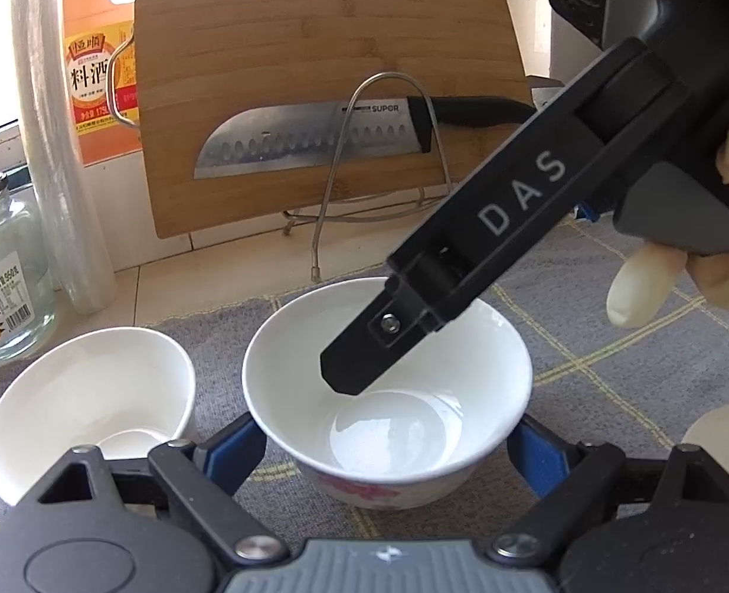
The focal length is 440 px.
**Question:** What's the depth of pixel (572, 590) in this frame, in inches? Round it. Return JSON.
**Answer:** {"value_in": 2}

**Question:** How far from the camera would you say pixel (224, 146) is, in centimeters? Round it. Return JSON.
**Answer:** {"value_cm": 30}

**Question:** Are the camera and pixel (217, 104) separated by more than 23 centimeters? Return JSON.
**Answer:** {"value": true}

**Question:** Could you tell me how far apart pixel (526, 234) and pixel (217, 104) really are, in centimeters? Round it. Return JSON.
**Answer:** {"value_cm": 29}

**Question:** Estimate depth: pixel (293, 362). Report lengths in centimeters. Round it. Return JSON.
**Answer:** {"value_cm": 17}

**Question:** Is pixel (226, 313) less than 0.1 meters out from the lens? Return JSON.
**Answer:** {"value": false}

